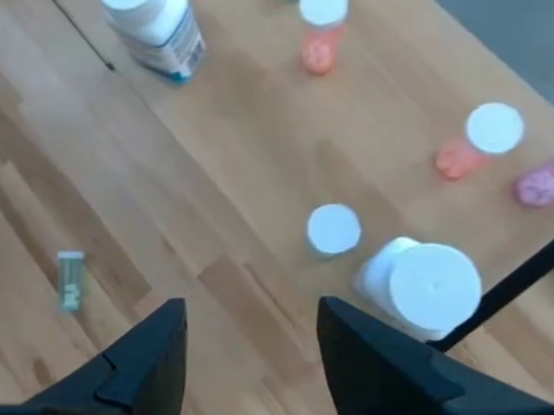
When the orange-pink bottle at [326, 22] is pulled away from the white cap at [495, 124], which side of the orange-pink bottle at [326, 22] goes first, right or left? left
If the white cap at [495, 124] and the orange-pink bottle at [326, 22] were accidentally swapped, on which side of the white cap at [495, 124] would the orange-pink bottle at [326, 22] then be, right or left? right
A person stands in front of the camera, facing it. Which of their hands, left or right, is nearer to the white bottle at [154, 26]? right
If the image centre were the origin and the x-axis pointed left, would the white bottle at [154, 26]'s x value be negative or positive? positive
